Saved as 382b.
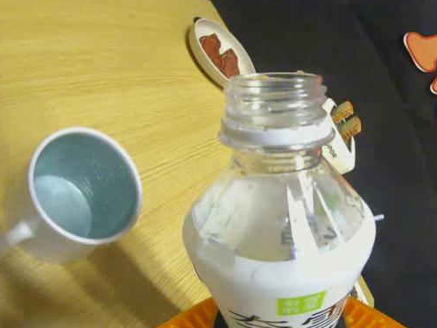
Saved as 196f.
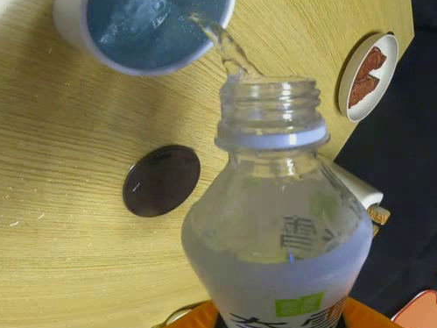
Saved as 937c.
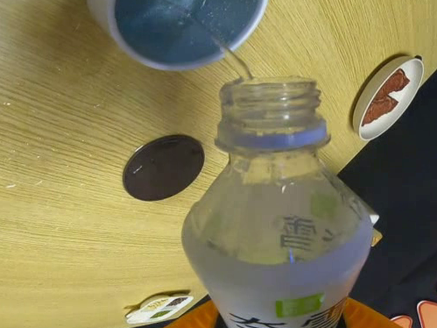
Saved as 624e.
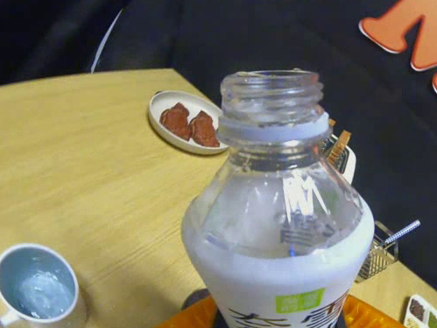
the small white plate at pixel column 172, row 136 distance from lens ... 0.591m
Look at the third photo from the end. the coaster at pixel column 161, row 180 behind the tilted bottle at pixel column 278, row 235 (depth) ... 0.311m
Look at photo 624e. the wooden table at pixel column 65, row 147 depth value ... 0.476m
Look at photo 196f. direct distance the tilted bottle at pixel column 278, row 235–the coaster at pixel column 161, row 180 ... 0.325m
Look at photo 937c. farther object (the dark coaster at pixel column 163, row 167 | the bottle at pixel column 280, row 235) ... the dark coaster
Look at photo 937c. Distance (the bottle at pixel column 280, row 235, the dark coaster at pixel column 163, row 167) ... 0.329m
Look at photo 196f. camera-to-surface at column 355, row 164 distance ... 0.642m
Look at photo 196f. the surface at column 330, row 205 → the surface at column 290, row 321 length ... 0.047m
